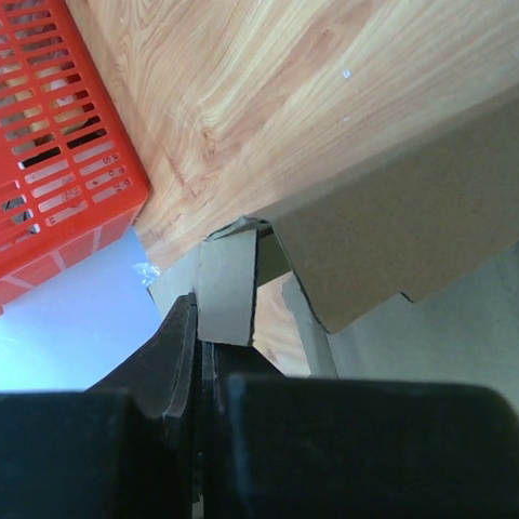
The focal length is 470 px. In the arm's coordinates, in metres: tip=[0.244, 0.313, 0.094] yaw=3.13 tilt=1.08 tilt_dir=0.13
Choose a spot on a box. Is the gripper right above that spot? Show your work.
Box: at (413, 291)
Going straight down, the gripper lands at: (389, 211)
Error right in the image ≈ 0.041 m
Error up in the image ≈ 0.050 m (measured parallel to the ground, though from here the point appears below the landing spot)
Image right, in the arm's axes = (cos(yaw), sin(yaw)) = (cos(3.13), sin(3.13)) = (-1.000, 0.012)
Image up, in the arm's axes = (-sin(yaw), cos(yaw)) = (-0.012, -1.000)
Move = error right × image right + error up × image up = 0.041 × (-1.000, 0.012) + 0.050 × (-0.012, -1.000) = (-0.042, -0.050) m
Target = tip + move = (0.244, 0.313) + (-0.042, -0.050) = (0.202, 0.263) m
Length of the move = √((-0.042)² + (-0.050)²) = 0.065 m
Lined up (within 0.02 m)? 0.065 ≥ 0.02, so no
